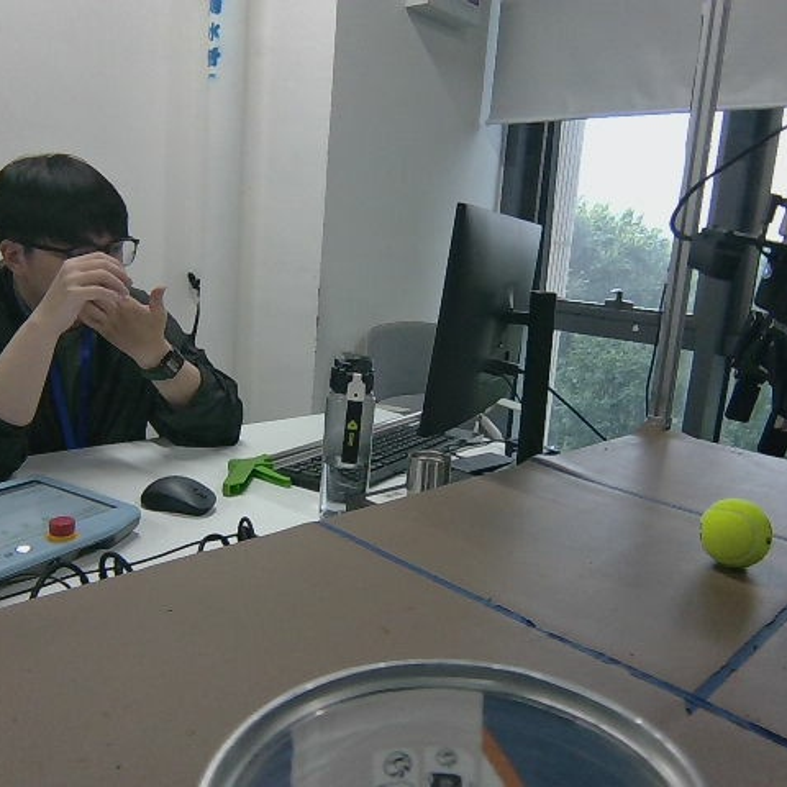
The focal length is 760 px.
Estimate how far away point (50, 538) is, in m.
0.869
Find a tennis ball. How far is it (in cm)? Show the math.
Location: (733, 525)
Edge pixels: (736, 499), (736, 568)
Apparent span = 568 - 499 = 69 px
Real span ~ 6.6 cm
Distance from the camera = focal length * real span / apparent span = 760 * 6.6 / 69 = 72.7 cm
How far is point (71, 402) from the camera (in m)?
1.275
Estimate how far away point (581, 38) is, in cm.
259.6
